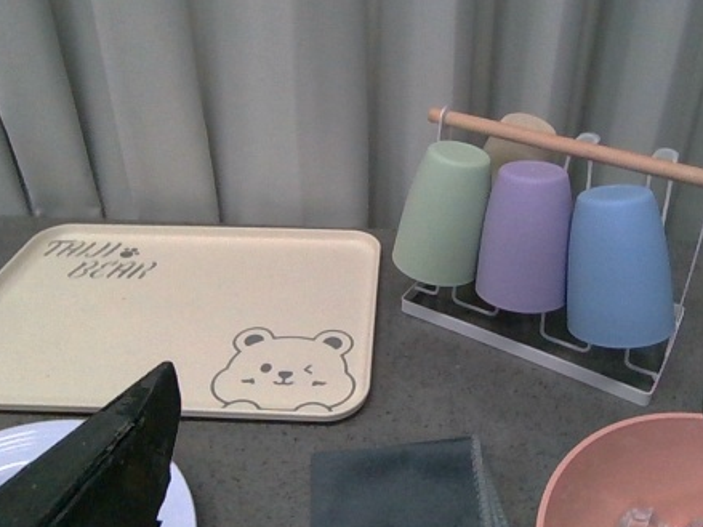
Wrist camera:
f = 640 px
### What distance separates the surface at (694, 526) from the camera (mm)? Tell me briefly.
The surface at (694, 526) has a depth from the camera of 369 millimeters.

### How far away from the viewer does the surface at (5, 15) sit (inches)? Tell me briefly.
The camera sees the surface at (5, 15) at a depth of 24.6 inches.

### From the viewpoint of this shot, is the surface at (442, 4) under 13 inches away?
no

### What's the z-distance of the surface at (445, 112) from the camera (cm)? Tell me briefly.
Relative to the camera, the surface at (445, 112) sits at a depth of 54.3 centimeters.

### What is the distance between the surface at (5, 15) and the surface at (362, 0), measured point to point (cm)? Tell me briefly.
Between the surface at (5, 15) and the surface at (362, 0), the distance is 35.1 centimeters.

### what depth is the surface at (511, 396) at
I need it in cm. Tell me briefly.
The z-distance from the camera to the surface at (511, 396) is 50.7 centimeters.

